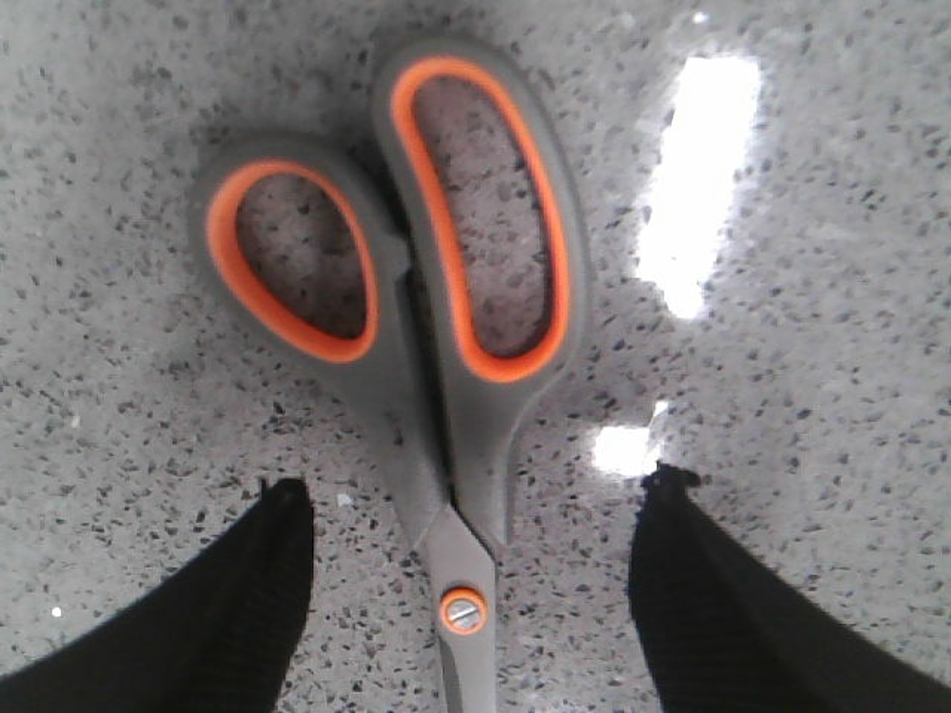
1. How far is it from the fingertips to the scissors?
4.7 centimetres
